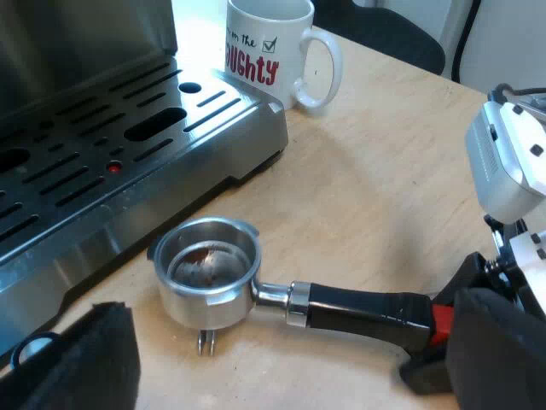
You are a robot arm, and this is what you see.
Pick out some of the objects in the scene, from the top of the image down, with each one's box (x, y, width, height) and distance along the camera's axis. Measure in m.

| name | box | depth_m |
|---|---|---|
| white mug | [225, 0, 118, 109] | 0.466 |
| black chair | [312, 0, 133, 74] | 1.122 |
| silver espresso machine | [0, 0, 288, 355] | 0.366 |

